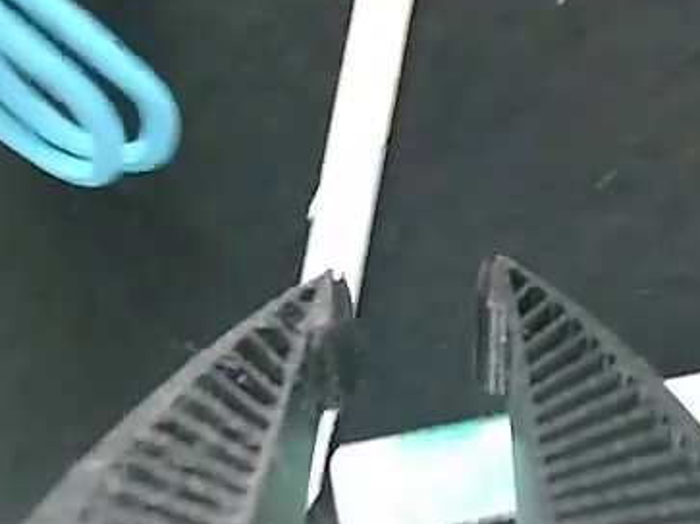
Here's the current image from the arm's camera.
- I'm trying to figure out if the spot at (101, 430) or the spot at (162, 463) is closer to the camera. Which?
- The spot at (162, 463) is nearer.
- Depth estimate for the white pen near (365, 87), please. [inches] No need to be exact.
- Looks like 7 inches.
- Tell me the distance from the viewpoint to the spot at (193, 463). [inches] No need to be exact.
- Roughly 4 inches from the viewpoint.
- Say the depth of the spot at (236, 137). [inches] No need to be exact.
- 8 inches from the camera.
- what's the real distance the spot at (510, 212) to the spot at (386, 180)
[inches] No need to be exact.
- It comes to 1 inch.
